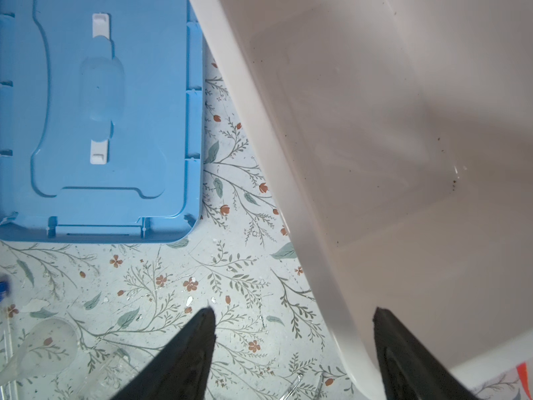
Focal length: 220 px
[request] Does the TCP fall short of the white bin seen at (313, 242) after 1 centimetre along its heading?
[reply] yes
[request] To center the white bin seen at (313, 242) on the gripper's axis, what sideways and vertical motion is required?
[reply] right 1.0 centimetres, up 2.3 centimetres
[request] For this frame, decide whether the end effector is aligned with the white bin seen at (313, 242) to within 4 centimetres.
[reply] yes
